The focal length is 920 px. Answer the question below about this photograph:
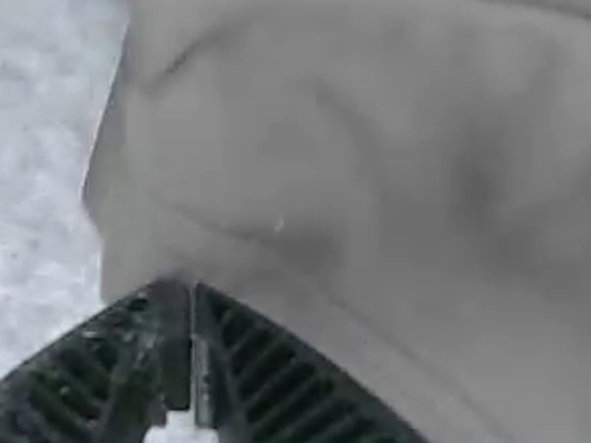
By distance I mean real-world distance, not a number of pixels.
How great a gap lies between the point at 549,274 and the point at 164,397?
7.3 centimetres

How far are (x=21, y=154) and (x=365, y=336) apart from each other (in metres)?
0.07

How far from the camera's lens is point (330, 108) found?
0.14 meters

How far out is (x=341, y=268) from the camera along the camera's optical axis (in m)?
0.16

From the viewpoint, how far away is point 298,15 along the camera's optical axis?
0.14 meters

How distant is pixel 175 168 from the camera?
15.1cm

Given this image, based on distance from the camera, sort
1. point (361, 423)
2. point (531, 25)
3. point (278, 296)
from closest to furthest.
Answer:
1. point (361, 423)
2. point (531, 25)
3. point (278, 296)

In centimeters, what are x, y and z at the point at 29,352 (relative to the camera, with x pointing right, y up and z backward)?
(-5.1, -2.5, -17.5)

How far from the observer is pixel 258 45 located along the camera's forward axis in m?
0.14

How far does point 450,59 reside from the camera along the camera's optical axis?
140mm

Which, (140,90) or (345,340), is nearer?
(140,90)

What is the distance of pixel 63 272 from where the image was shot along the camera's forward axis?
164 millimetres

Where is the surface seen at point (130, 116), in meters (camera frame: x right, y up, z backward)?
(-0.027, 0.017, -0.146)

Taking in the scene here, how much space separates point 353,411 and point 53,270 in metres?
0.08

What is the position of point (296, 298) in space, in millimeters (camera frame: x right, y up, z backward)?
(0, -14, -165)

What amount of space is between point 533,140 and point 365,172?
1.06 inches

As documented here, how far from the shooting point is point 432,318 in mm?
168

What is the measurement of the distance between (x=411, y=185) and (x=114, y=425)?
6.8cm

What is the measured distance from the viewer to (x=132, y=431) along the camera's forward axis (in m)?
0.11

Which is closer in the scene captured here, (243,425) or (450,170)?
(243,425)

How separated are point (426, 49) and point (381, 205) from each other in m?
0.03

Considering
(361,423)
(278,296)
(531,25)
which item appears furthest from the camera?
(278,296)
